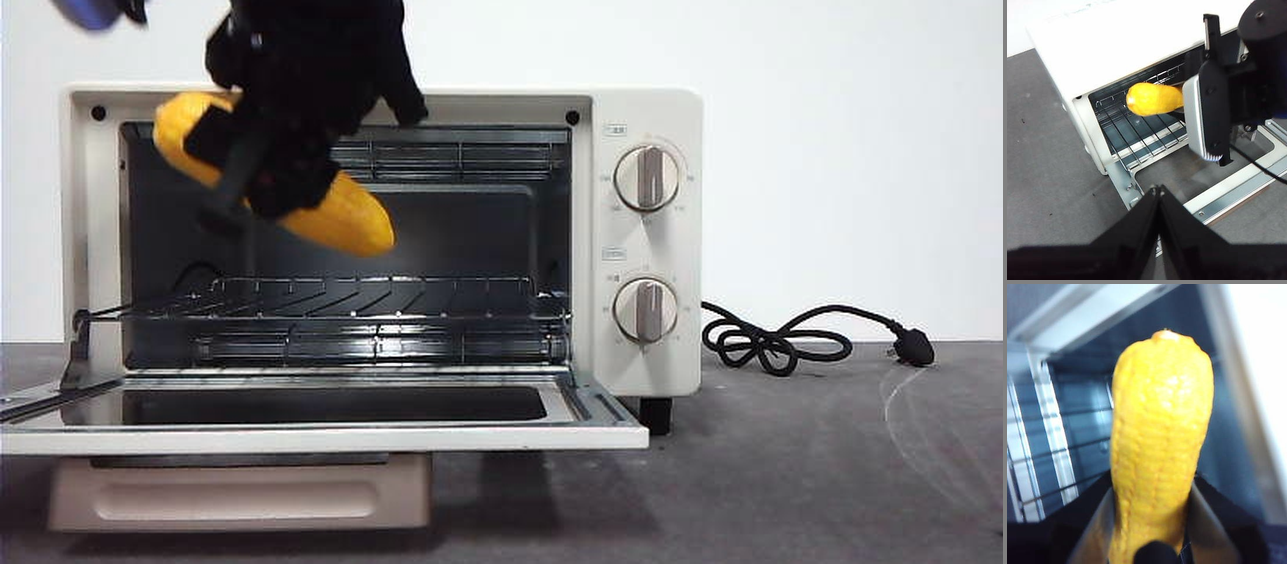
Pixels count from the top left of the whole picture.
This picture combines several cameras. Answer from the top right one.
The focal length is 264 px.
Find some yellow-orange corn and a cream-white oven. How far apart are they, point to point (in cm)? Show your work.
Yellow-orange corn: at (1151, 99), depth ≈ 30.6 cm
Cream-white oven: at (1096, 41), depth ≈ 36.1 cm
Difference across the image ≈ 11.6 cm
Depth difference = 36.1 - 30.6 = 5.5 cm
Distance = √(difference across the image² + depth difference²) = √(11.6² + 5.5²) = 12.8 cm
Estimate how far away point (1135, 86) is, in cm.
31.6
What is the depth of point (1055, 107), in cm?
58.5
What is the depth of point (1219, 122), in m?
0.220
